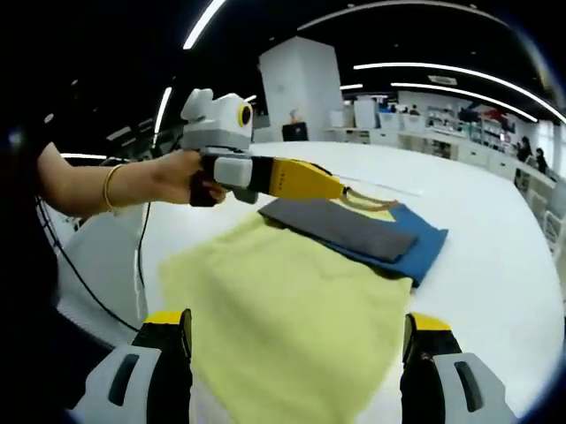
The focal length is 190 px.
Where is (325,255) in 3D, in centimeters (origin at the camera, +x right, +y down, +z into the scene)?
(4.7, 4.0, 26.3)

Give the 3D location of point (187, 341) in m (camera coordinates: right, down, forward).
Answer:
(-0.057, 0.061, 0.075)

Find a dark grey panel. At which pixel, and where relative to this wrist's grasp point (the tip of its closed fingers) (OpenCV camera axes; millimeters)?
(340,228), offset (68, -54, 178)

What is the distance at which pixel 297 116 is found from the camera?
8.664ft

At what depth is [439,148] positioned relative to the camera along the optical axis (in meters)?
3.27

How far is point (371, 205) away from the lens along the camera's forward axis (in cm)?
36.1

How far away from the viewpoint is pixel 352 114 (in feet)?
7.61

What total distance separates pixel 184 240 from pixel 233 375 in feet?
1.03

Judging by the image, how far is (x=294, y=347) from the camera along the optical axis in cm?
15.7

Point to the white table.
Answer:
(494, 256)

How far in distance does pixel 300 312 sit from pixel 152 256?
1.155ft

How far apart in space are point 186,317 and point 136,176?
6.76 inches

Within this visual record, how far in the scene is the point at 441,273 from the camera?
0.19m

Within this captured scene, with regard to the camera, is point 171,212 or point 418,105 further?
point 418,105

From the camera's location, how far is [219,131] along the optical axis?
155 mm

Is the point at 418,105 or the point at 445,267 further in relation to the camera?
the point at 418,105

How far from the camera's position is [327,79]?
2.54 meters

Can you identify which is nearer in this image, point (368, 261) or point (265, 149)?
point (368, 261)

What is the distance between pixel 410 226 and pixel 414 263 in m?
0.10
